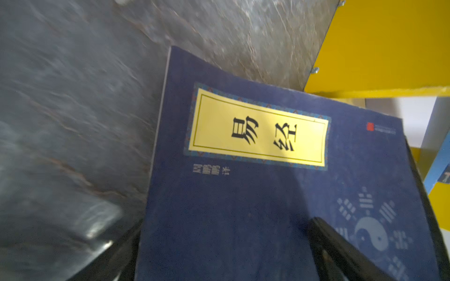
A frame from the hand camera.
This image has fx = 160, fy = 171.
The camera depth at the yellow label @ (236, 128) is 0.089 m.
The end effector reaches the navy book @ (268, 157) with its fingertips after moving 0.025 m to the right, 0.036 m up and 0.017 m forward.
The alignment correction needed for the yellow label in the tool frame is 0.006 m to the right and 0.053 m up.
